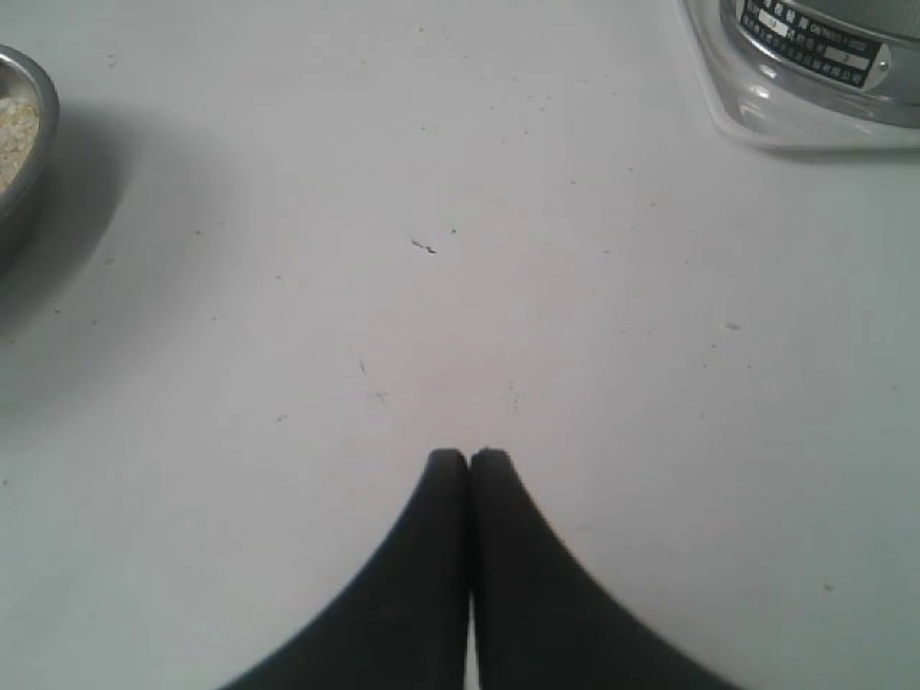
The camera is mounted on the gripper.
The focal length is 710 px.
If a spotlight crossed the photo starting at the left edge, would it light the black label near 841,56 after or before lighting the centre?
after

Suppose a robot must pull the black label near 841,56, not push it, so it lines up with the image centre. Which side of the black label near 841,56 should the gripper hold, right or left?
left

